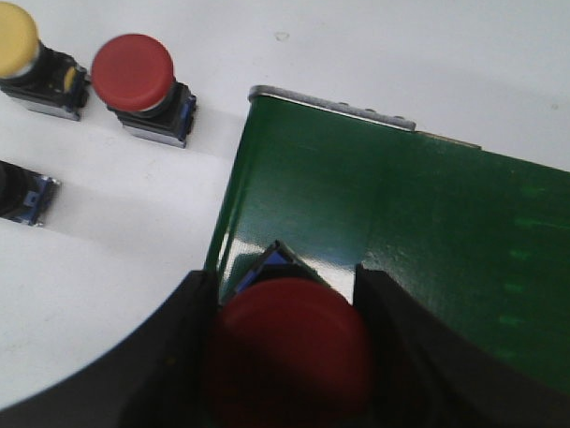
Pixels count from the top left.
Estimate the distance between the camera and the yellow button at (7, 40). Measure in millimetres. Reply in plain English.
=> Its depth is about 213 mm.
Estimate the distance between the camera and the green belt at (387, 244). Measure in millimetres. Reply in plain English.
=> Its depth is about 209 mm.
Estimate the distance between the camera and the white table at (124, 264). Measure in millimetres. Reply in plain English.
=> Its depth is about 273 mm.
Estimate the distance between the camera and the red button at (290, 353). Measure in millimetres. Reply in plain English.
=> Its depth is about 99 mm.
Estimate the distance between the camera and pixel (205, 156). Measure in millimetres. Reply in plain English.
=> Its depth is about 284 mm.
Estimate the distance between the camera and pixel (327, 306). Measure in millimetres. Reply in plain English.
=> Its depth is about 102 mm.
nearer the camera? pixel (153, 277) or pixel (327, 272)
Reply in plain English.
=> Pixel (327, 272) sits closer.
